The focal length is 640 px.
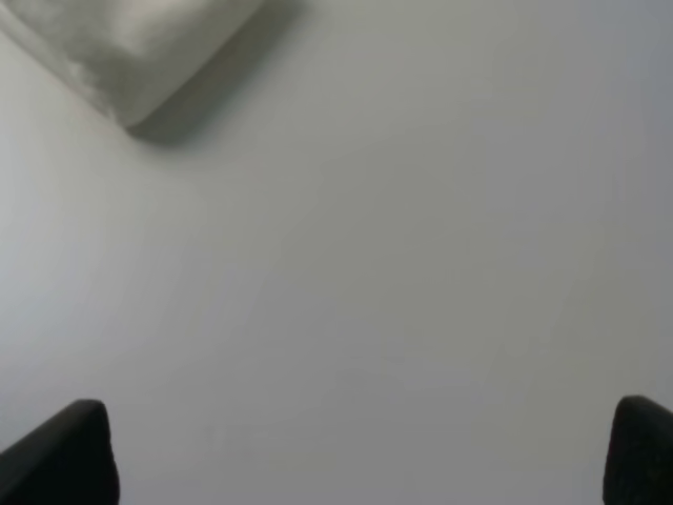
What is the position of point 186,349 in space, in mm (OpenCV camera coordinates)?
(-89, 56, 376)

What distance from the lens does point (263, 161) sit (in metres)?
0.434

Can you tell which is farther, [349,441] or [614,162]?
[614,162]

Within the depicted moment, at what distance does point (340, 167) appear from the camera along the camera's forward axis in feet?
1.422

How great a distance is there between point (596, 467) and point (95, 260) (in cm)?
31.5

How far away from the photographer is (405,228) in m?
0.414

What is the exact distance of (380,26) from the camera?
495 millimetres

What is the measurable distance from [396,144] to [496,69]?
0.103m

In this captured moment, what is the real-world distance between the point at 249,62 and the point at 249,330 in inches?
8.33

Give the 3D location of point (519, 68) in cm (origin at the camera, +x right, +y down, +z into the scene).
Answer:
(13.4, -13.7, 47.8)

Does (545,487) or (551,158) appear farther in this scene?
(551,158)

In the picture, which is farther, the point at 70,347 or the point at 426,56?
the point at 426,56

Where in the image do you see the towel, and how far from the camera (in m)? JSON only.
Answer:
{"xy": [137, 42], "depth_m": 0.439}

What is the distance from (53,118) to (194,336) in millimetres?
189

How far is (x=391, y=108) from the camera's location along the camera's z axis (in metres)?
0.459

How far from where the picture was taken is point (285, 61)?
477mm

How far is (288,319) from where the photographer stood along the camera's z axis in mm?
383

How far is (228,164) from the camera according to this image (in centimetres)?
43.2
